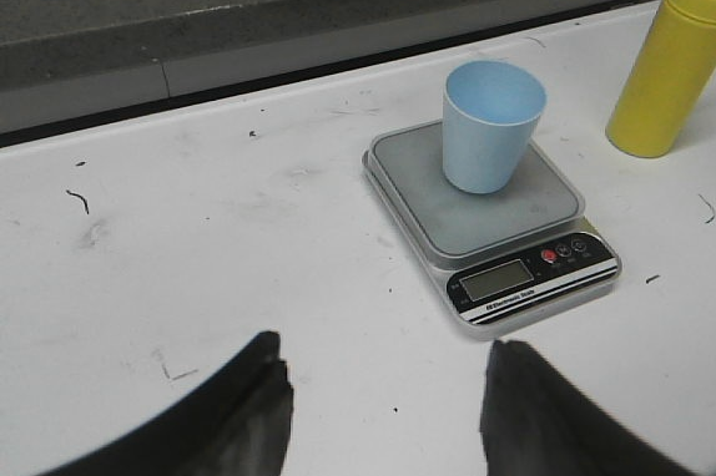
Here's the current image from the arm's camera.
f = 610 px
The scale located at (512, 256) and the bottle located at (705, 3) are 24.2 cm apart.
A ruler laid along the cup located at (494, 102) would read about 9.9 cm.
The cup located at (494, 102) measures 6.6 cm across.
